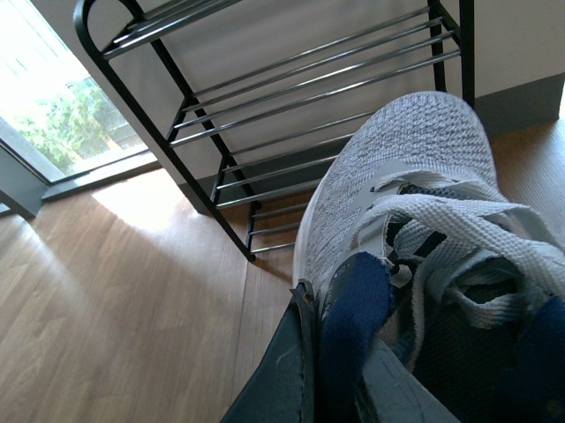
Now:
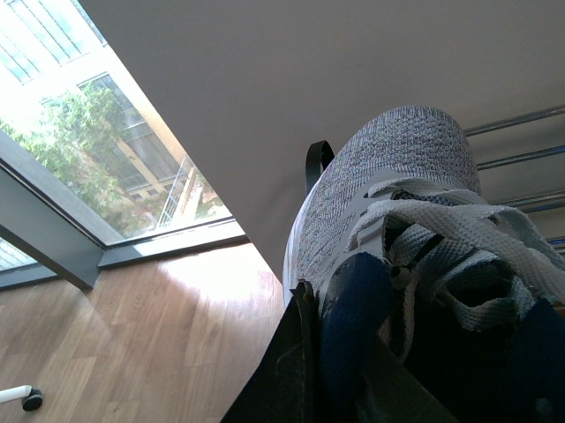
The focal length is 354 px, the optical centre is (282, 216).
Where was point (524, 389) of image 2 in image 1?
on the gripper
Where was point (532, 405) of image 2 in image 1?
on the gripper
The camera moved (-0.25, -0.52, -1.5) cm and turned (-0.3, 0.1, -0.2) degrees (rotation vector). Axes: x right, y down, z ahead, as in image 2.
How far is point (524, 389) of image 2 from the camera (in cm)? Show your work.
Same point in image 1: it moves with the camera, so can't triangulate
Depth by eye ≈ 8.0 cm
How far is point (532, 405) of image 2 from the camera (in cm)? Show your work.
Same point in image 1: it moves with the camera, so can't triangulate
Depth by eye ≈ 7.9 cm
